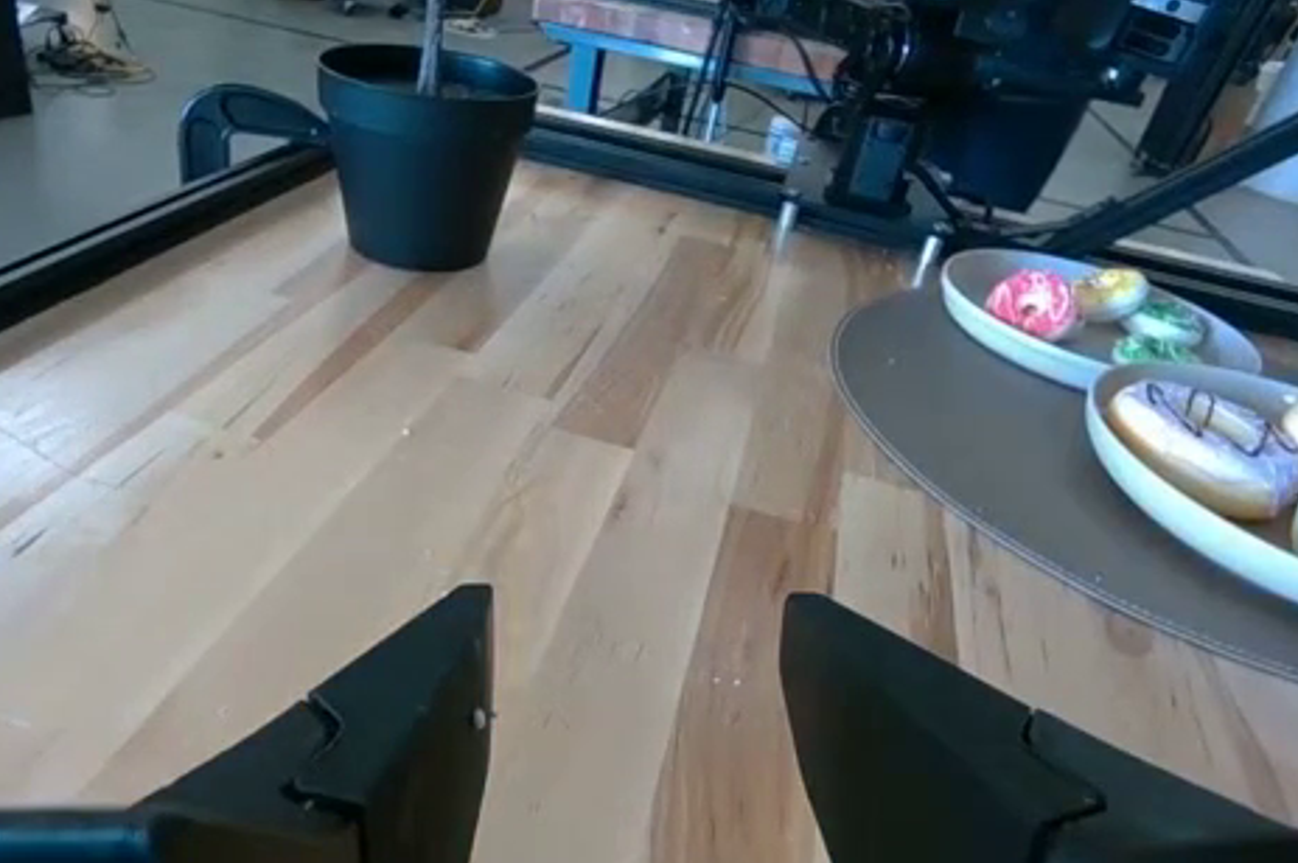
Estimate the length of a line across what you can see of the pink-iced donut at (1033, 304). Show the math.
True span ≈ 5.1 cm
Edge pixels: (1001, 284), (1076, 321)
Span in pixels = √((1076 - 1001)² + (321 - 284)²) = 84 px
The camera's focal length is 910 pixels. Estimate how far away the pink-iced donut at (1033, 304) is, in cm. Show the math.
Depth = focal length × true span / span in pixels = 910 × 5.1 / 84 = 55.2 cm
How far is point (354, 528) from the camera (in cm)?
33.3
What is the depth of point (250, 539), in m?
0.318
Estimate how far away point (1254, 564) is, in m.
0.362
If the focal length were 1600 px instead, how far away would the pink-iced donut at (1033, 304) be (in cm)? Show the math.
Depth = focal length × true span / span in pixels = 1600 × 5.1 / 84 = 97.1 cm
